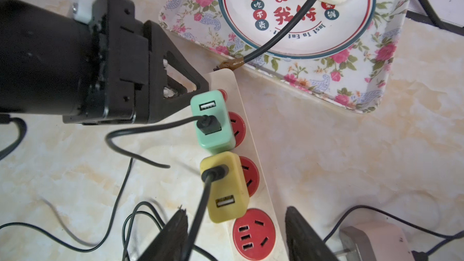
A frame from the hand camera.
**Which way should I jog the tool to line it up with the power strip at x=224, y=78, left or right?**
left

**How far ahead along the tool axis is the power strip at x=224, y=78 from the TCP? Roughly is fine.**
13 centimetres

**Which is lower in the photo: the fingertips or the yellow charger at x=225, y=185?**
the fingertips

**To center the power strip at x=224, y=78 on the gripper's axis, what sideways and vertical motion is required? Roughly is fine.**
2 centimetres left, 4 centimetres up

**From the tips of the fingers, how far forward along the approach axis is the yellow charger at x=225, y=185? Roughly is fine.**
2 centimetres

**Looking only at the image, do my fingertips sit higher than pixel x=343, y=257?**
yes

